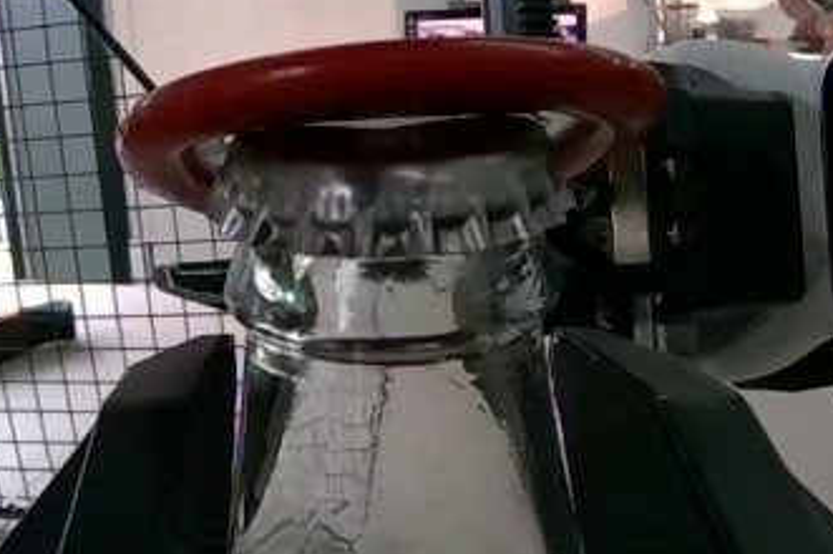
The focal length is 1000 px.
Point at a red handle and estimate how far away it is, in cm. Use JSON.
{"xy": [386, 79], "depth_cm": 7.5}
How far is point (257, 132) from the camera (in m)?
0.083
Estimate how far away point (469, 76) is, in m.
0.075
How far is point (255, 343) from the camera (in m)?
0.094
